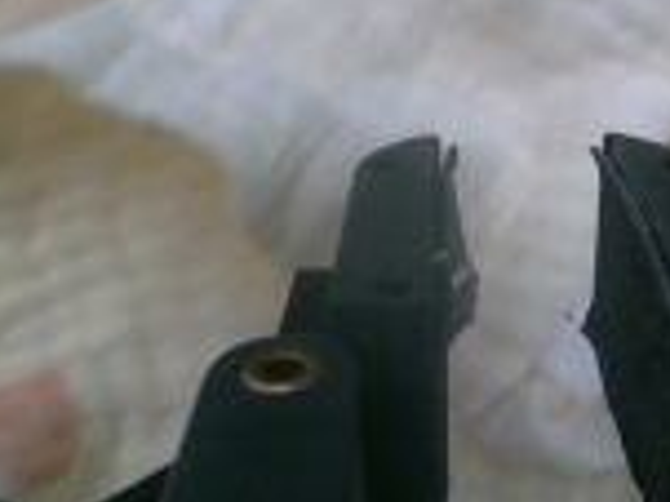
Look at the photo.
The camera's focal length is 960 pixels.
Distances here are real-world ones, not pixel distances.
How long would a straight line from the point at x=419, y=33 to the point at x=153, y=108 be?

Approx. 4.5 cm.

Given 20 cm, is the point at x=405, y=202 nearer the camera than that? Write 1 for yes and 0 for no.

1

Give me the range from the camera to the point at x=534, y=304.

Approx. 13.5 cm.

How much farther away does the cloth at pixel x=552, y=2 sit than the point at x=610, y=370?

Approx. 5.9 cm.

distance from camera to the point at x=255, y=379?

Approx. 7.3 cm.

Please estimate how far the cloth at pixel x=552, y=2 lies from the point at x=148, y=157.

Approx. 7.0 cm.

How far is the point at x=153, y=108 from me, looking through this camera?

Approx. 13.6 cm.

How far is the point at x=148, y=157 from where the picture was taken?

Approx. 15.2 cm.

